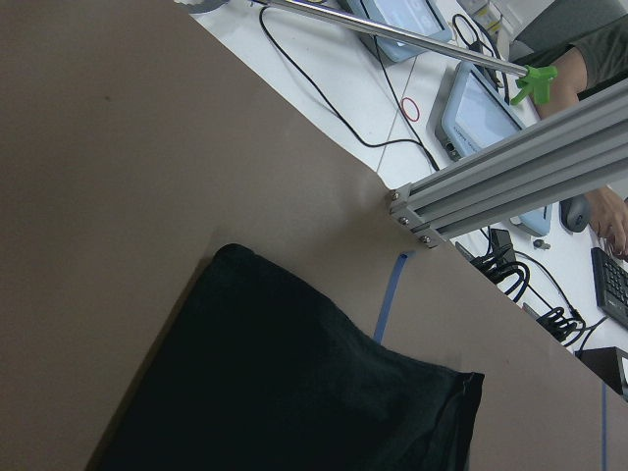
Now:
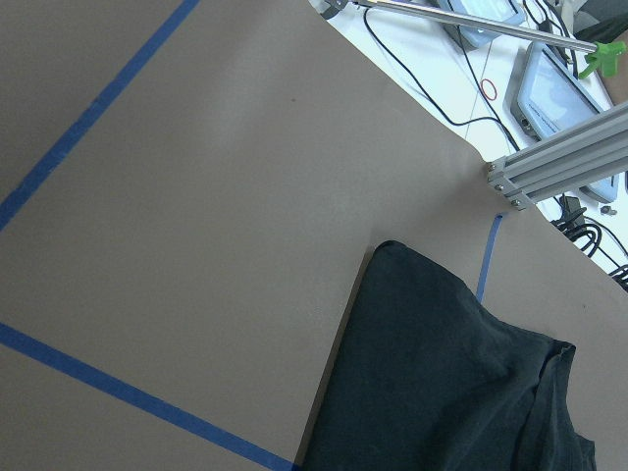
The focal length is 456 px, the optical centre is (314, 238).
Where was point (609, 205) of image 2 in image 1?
[542, 239]
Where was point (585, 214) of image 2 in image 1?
[515, 249]
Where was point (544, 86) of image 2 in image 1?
[471, 109]
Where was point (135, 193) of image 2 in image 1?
out of view
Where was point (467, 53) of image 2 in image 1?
[386, 68]
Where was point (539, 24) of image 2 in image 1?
[469, 44]
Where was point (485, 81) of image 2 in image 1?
[406, 100]
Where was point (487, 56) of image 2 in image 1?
[409, 73]
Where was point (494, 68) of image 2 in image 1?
[417, 86]
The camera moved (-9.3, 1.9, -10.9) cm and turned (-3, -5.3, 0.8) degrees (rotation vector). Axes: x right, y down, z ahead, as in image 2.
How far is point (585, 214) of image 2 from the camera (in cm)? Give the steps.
In image 1: (515, 249)
Lens distortion: small
Without the rotation = (515, 249) rotated by (3, 5.3, -0.8) degrees = (568, 222)
Disparity in x = 568 - 585 = -17 px
Pixels from centre = 568 - 314 = 254 px
Depth = (focal length × move right - pixels from centre × move ahead) / disparity = (456 × (-9.3) - 254 × (-10.9)) / (-17) = (-4240.8 - (-2768.6)) / (-17) = -1472.2 / (-17) = 86.6 cm
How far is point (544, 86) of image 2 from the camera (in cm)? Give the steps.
In image 1: (471, 109)
Lens distortion: small
Without the rotation = (471, 109) rotated by (3, 5.3, -0.8) degrees = (521, 75)
Disparity in x = 521 - 544 = -23 px
Pixels from centre = 521 - 314 = 207 px
Depth = (focal length × move right - pixels from centre × move ahead) / disparity = (456 × (-9.3) - 207 × (-10.9)) / (-23) = (-4240.8 - (-2256.3)) / (-23) = -1984.5 / (-23) = 86.3 cm
